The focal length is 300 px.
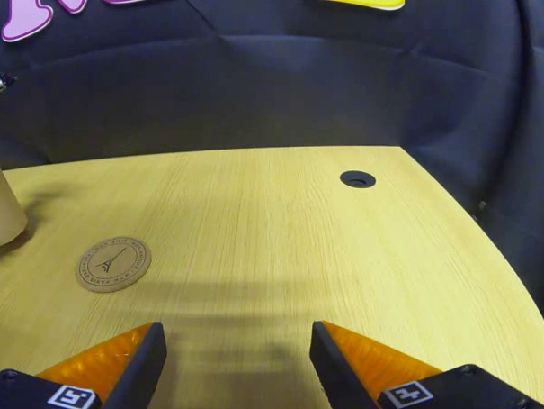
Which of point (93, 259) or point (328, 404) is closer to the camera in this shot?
point (328, 404)

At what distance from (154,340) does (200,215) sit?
10.03 inches

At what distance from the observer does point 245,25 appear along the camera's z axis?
0.351 metres

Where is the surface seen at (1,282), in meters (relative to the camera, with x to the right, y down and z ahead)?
(-0.333, 0.115, 0.228)

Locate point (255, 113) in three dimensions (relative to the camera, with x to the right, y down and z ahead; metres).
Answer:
(-0.025, -0.179, 0.478)

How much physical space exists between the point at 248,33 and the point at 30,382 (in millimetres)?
478

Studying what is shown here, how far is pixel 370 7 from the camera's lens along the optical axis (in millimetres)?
325

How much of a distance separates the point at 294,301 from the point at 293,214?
0.145 m

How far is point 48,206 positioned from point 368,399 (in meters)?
0.526

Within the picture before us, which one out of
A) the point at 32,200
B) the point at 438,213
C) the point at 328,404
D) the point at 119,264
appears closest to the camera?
the point at 328,404

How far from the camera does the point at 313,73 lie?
0.421 m

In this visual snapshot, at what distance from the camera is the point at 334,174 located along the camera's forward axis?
45.5 centimetres

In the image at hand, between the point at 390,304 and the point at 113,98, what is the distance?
0.531 meters

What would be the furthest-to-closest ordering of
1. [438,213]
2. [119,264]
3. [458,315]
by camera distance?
[438,213]
[119,264]
[458,315]

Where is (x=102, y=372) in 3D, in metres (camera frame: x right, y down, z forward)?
(-0.065, 0.078, 0.083)

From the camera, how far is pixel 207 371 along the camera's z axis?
0.596 feet

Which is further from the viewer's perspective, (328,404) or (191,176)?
(191,176)

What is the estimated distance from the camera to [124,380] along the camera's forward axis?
0.080 meters

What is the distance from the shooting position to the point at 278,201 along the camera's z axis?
0.393 metres

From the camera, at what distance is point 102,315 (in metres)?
0.219

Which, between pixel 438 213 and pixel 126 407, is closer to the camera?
pixel 126 407

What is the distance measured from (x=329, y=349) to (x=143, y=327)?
0.096m

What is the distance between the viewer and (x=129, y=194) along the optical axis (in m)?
0.422
